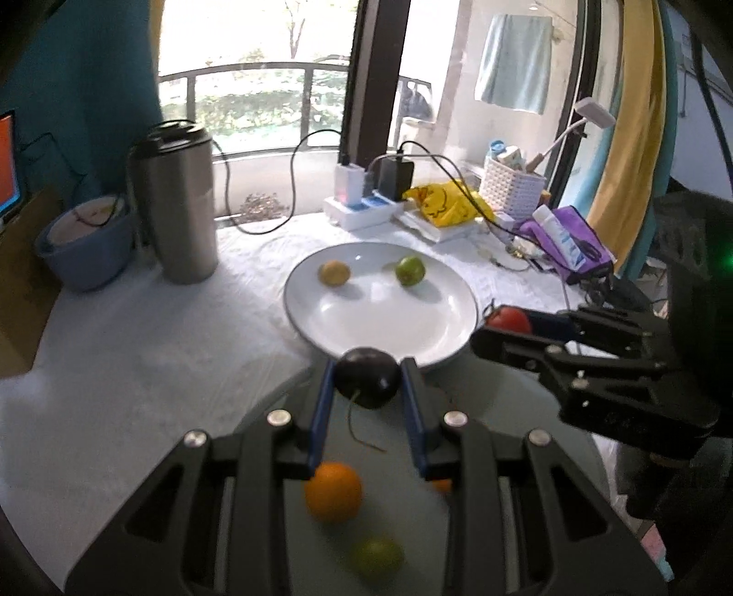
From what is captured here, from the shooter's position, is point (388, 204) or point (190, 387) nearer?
point (190, 387)

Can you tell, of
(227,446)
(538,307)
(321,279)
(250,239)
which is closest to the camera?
(227,446)

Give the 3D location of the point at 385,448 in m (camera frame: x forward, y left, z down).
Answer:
(0.171, -0.015, 0.104)

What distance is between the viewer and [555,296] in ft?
1.085

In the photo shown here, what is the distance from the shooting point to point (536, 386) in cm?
21.8

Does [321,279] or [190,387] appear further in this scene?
[321,279]

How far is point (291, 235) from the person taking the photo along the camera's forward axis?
1.219 feet

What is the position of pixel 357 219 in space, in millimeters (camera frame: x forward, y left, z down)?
(396, 10, -109)

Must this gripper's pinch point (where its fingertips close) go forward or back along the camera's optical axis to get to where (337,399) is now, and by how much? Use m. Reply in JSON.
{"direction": "forward", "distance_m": 0.067}

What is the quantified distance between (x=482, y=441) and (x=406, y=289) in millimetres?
237

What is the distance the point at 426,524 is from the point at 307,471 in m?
0.126

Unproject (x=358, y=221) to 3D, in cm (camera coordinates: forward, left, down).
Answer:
(39.8, 0.7, -10.7)

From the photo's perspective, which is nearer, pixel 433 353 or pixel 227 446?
pixel 227 446

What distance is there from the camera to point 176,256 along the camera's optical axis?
24.5 cm

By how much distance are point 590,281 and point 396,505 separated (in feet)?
1.443

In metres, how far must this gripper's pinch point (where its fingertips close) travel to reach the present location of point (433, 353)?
0.116

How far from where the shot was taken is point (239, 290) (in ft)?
0.908

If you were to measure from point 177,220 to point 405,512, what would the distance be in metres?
0.306

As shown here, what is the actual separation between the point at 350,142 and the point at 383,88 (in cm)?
12.1

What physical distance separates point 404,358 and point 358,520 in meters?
0.111

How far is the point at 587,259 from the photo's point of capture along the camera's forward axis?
0.372 m

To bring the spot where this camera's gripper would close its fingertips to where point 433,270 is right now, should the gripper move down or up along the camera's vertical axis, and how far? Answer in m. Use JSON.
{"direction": "up", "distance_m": 0.063}

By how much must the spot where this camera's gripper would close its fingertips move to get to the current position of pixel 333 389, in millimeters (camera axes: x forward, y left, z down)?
(-20, 12, 4)

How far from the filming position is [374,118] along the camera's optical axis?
419 mm

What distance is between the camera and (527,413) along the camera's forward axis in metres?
0.196

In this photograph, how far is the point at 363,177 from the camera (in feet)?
1.260

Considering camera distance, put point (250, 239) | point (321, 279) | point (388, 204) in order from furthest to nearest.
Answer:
point (388, 204) → point (250, 239) → point (321, 279)
